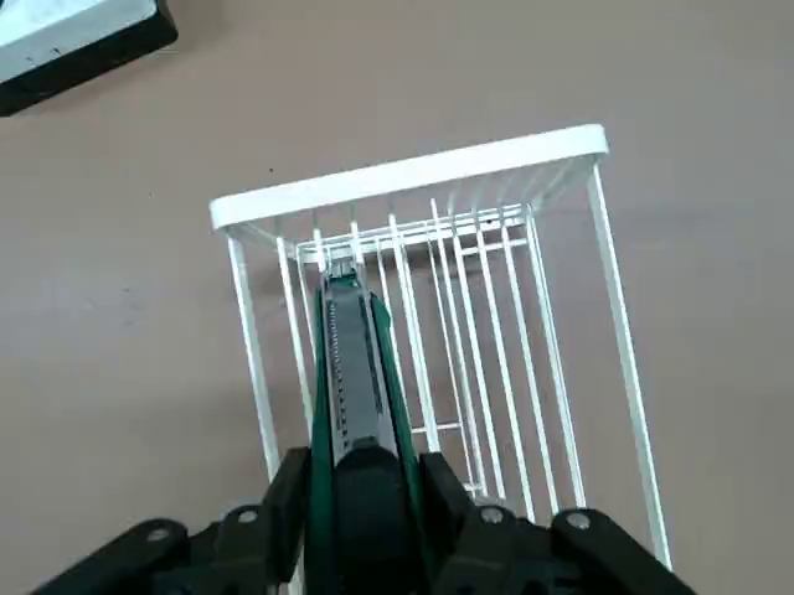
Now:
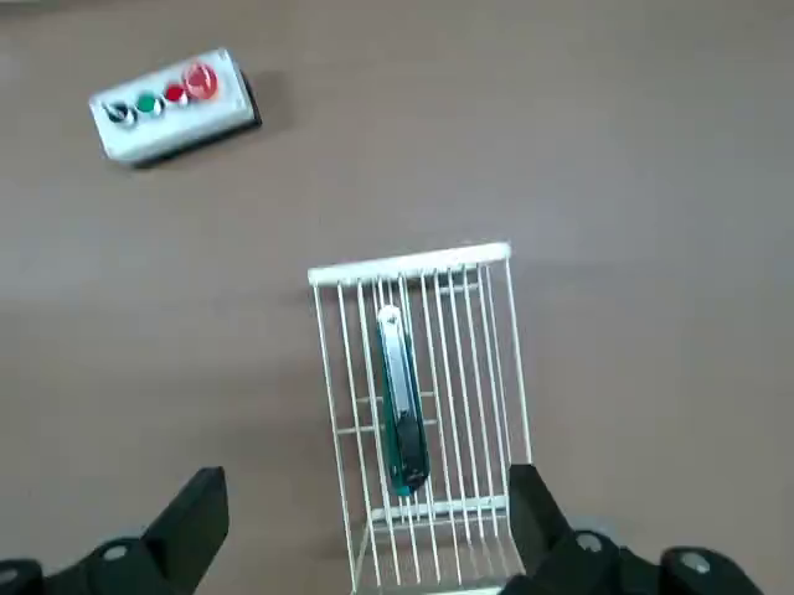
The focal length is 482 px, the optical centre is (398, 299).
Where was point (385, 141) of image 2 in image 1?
[360, 47]
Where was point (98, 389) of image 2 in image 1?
out of view
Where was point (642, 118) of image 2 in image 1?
out of view
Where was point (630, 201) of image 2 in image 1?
[743, 108]
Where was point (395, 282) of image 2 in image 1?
[388, 252]
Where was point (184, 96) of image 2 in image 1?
out of view
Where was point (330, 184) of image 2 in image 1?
[282, 115]
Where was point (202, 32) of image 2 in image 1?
out of view
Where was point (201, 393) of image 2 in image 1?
[102, 446]
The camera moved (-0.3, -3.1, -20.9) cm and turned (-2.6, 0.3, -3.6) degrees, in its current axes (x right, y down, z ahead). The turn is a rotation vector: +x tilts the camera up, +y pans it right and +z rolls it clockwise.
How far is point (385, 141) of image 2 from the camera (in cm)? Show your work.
Match in image 1: (360, 47)
Lens distortion: small
With the camera's turn undone = (360, 47) rotated by (2.6, -0.3, 3.6) degrees = (373, 16)
Disparity in y = 16 − 141 = -125 px
Pixels from centre = 16 − 299 = -283 px
Depth = (focal length × move down − pixels from centre × move ahead) / disparity = (482 × (-3.1) − (-283) × (-20.9)) / (-125) = (-1494.2 − 5914.7) / (-125) = -7408.9 / (-125) = 59.3 cm
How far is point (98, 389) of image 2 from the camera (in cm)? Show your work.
Match in image 1: out of view, so can't triangulate
Estimated depth ≈ 60.8 cm
